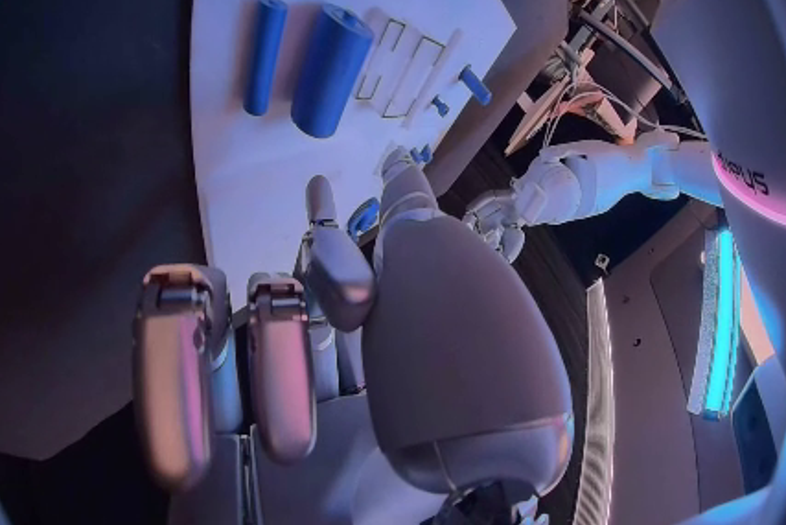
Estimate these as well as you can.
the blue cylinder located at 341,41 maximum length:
0.06 metres
